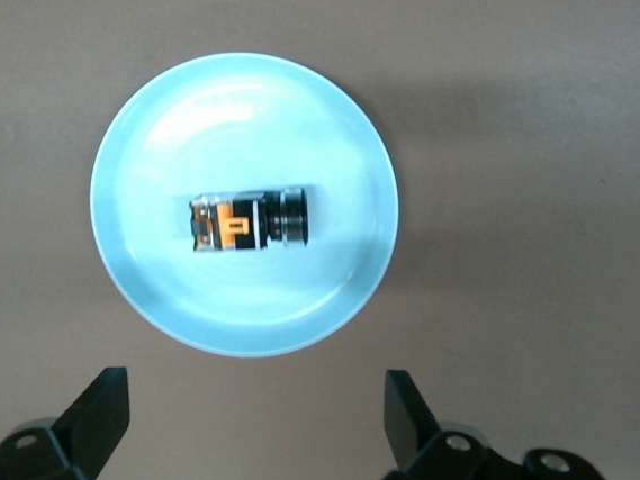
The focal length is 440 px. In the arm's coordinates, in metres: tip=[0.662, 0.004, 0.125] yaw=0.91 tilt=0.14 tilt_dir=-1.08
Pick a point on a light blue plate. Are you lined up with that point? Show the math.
Light blue plate: at (228, 121)
Where the gripper would land: (279, 281)
Gap right in the image ~ -0.028 m
Gap up in the image ~ 0.103 m
Image right, in the arm's axes = (cos(yaw), sin(yaw)) = (cos(0.91), sin(0.91)) = (0.614, 0.790)
Image up, in the arm's axes = (-sin(yaw), cos(yaw)) = (-0.790, 0.614)
Move = gap right * image right + gap up * image up = -0.028 * (0.614, 0.790) + 0.103 * (-0.790, 0.614) = (-0.099, 0.041) m
Target = tip + move = (0.662, 0.004) + (-0.099, 0.041) = (0.563, 0.045) m
Distance to move = sqrt((-0.099)**2 + 0.041**2) = 0.107 m
Lined up (within 0.02 m)? 0.107 >= 0.02, so no
